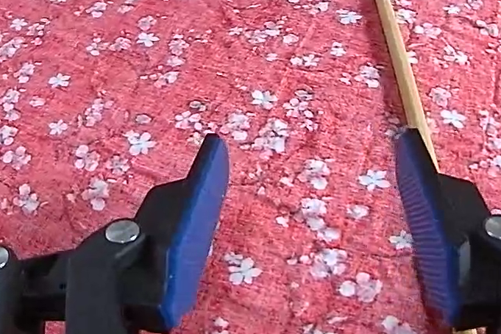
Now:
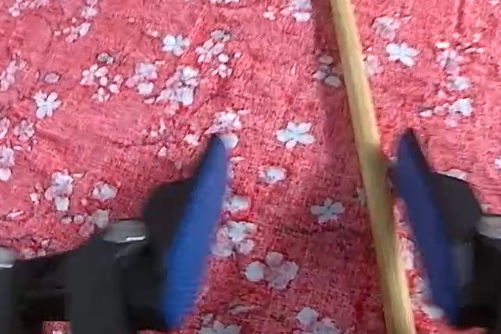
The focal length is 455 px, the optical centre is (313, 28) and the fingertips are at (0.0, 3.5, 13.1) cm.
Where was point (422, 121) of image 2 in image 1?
[471, 171]
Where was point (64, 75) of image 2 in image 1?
[156, 117]
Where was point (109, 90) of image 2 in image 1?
[204, 134]
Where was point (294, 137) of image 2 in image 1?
[374, 181]
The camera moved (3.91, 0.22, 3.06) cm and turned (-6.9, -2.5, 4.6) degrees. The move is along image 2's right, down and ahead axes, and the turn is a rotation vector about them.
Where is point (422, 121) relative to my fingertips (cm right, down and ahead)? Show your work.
Match in image 1: (471, 171)
Lens distortion: too large to triangulate
Estimated depth ≈ 13.6 cm
Right of the camera ≈ 3.4 cm
Down from the camera ≈ 2.9 cm
From the fingertips = (right, down, depth) − fingertips = (3.4, 2.9, 13.6) − (0.0, 3.5, 13.1) = (3.4, -0.6, 0.5) cm
Would closing now pinch that exact spot? maybe
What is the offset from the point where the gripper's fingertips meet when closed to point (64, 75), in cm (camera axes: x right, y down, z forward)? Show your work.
Match in image 1: (156, 117)
Lens distortion: too large to triangulate
Estimated depth ≈ 15.1 cm
Right of the camera ≈ -9.3 cm
Down from the camera ≈ 1.8 cm
From the fingertips = (right, down, depth) − fingertips = (-9.3, 1.8, 15.1) − (0.0, 3.5, 13.1) = (-9.3, -1.7, 2.0) cm
Would closing now pinch that exact spot? no
